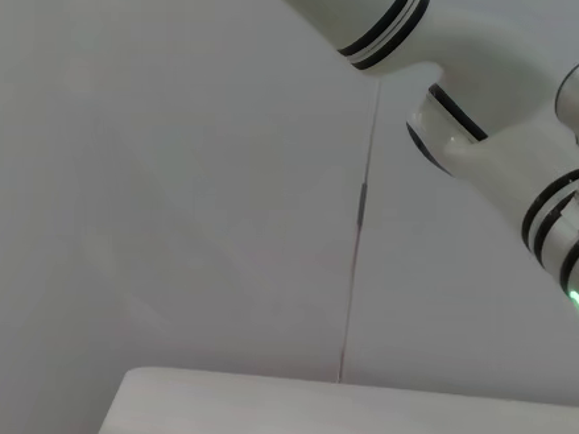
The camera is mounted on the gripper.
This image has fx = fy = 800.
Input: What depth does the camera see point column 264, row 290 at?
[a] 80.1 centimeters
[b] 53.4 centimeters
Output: [a]
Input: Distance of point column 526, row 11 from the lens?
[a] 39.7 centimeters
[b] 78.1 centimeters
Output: [b]
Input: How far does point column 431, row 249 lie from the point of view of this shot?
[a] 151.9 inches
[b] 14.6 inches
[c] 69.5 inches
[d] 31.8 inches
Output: [d]
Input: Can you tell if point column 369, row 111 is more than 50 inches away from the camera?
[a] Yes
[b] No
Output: [b]
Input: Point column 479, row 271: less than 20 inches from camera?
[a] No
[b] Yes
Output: [a]
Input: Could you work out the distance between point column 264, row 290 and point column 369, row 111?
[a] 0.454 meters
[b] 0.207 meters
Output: [b]
